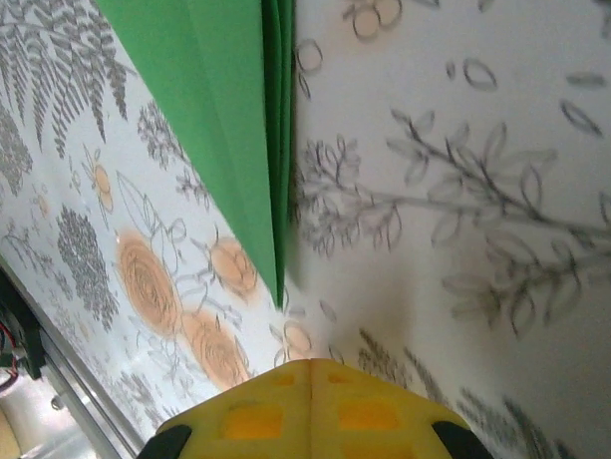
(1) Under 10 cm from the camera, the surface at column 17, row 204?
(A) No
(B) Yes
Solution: (A) No
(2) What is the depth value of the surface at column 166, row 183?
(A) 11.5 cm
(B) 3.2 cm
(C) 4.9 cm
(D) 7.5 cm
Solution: (A) 11.5 cm
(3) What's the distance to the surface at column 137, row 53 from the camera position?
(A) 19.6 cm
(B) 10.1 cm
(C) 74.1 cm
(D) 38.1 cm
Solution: (B) 10.1 cm
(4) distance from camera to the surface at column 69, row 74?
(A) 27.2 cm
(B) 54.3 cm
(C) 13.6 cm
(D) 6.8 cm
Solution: (C) 13.6 cm
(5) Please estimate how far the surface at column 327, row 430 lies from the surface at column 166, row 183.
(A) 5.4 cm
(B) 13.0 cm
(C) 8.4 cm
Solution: (C) 8.4 cm
